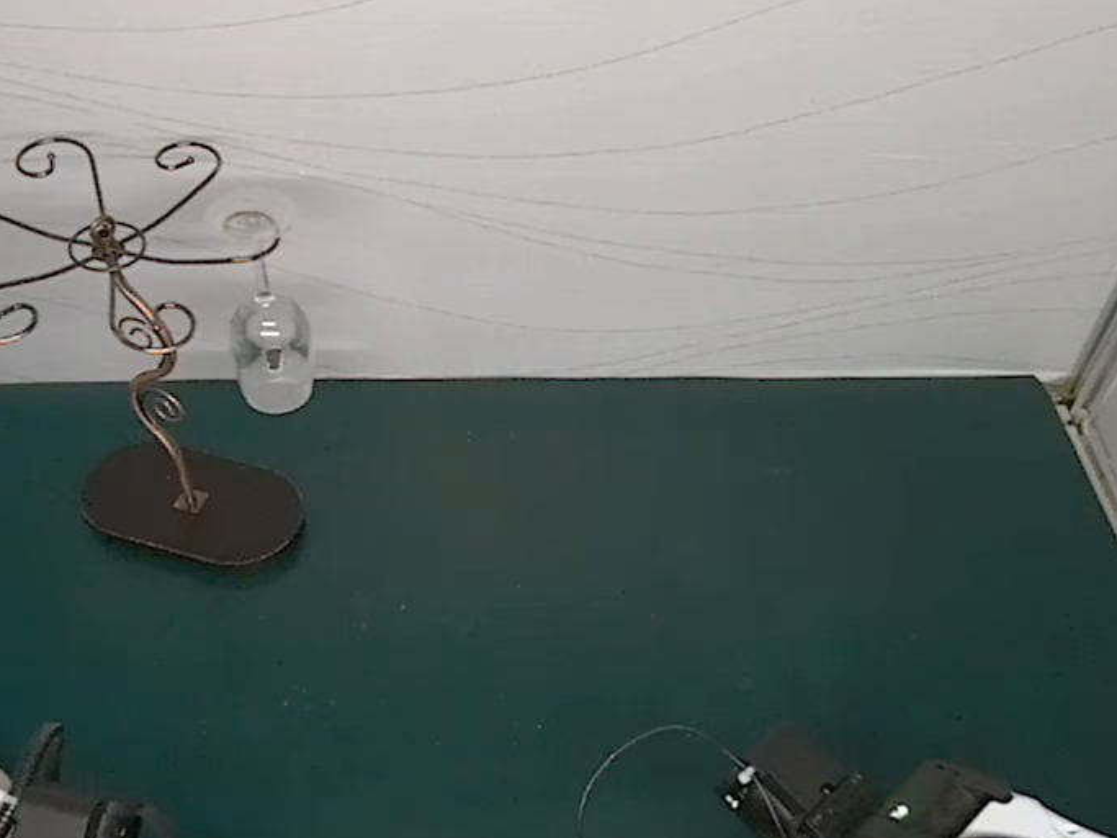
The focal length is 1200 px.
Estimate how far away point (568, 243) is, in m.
1.196
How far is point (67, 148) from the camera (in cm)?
95.6
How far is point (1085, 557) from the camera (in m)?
1.130
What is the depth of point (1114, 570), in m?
1.111
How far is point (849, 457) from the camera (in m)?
1.206
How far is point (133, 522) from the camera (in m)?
1.115
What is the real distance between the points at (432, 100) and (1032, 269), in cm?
61.1
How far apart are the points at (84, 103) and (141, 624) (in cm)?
46.3
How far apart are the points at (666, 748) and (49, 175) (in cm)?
63.7
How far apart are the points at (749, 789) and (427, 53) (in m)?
0.629
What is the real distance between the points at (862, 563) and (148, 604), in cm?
66.4
